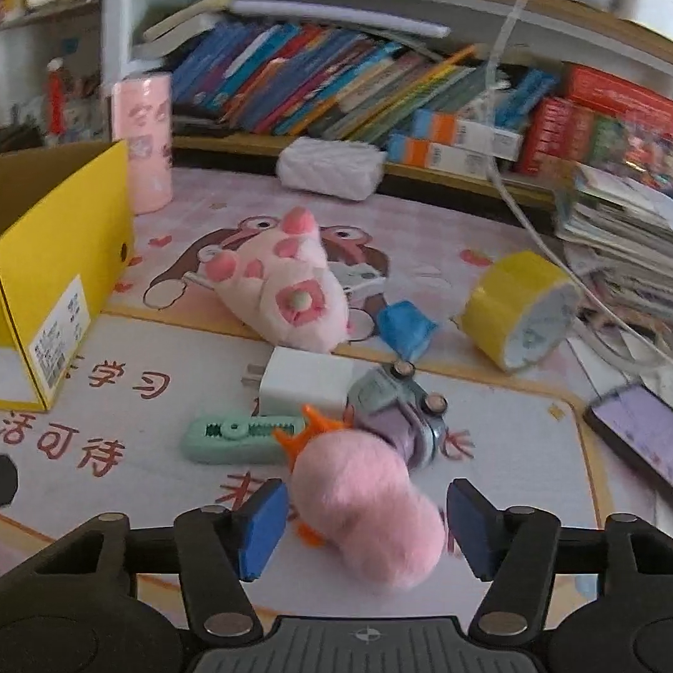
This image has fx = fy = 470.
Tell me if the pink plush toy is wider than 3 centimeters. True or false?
true
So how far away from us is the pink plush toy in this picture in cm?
18.5 centimeters
